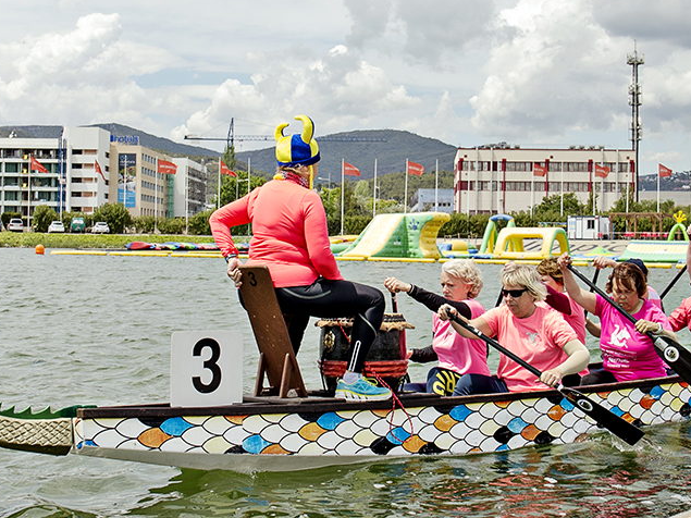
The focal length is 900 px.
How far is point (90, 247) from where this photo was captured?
67411 mm

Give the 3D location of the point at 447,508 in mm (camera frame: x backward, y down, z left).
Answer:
(-5775, 1620, -666)

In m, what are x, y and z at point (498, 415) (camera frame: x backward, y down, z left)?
(-6.62, 1.17, -1.15)

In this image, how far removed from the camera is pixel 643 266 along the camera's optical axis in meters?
7.52

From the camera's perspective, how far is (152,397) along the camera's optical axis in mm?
10545

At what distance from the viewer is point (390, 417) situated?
6180mm

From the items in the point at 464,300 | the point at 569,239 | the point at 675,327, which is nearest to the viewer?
the point at 464,300

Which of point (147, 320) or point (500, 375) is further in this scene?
point (147, 320)

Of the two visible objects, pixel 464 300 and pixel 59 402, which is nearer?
pixel 464 300

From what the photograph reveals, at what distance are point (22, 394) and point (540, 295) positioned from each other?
672 cm

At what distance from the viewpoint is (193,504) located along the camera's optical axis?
6.05m

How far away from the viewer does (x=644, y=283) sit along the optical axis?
24.3 ft

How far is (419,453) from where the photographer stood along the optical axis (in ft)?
20.8

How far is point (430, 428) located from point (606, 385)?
5.37 feet

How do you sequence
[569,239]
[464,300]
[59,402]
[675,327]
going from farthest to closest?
[569,239] > [59,402] > [675,327] > [464,300]

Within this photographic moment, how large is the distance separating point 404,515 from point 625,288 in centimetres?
293

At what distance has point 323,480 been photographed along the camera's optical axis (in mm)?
6383

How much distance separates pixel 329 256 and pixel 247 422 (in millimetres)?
1189

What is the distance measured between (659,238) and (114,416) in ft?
201

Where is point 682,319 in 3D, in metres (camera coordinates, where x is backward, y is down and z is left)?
(-8.69, 0.60, -3.36)

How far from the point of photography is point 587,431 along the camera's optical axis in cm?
709

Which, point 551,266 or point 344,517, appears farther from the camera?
point 551,266

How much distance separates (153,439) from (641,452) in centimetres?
397
